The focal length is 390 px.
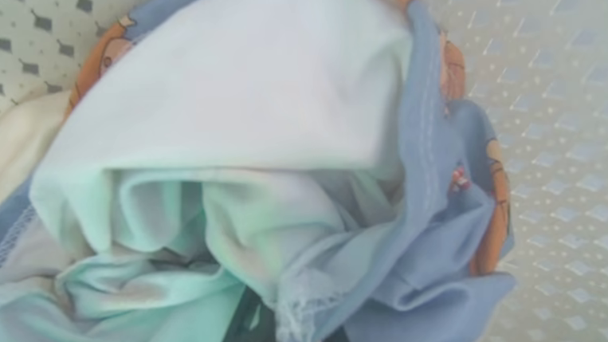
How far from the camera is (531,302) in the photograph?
0.222 metres

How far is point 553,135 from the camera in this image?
0.731ft

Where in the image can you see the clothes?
(234,167)

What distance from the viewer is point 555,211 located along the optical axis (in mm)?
223

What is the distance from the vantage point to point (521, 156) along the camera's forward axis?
8.78 inches

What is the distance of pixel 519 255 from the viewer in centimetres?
22.5

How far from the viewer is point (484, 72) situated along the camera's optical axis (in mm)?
221

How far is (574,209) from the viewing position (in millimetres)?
220

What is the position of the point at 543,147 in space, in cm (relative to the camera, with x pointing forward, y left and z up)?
(22.3, -13.7, 1.3)

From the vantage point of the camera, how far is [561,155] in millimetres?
222
